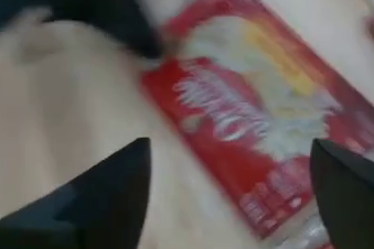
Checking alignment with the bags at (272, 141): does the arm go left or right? Right.
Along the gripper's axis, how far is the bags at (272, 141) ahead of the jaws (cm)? 9.4 centimetres.
